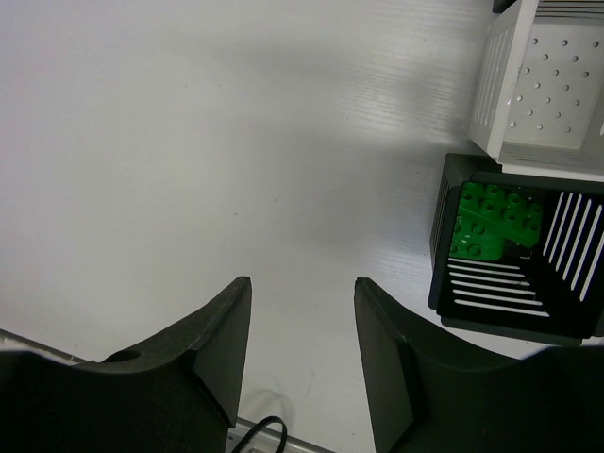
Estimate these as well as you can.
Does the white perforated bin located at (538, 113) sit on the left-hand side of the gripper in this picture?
no
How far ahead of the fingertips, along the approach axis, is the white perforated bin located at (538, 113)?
13.8 cm
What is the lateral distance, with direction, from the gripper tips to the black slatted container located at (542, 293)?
right: 14.7 cm
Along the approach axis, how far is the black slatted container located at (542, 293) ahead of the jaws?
3.7 cm
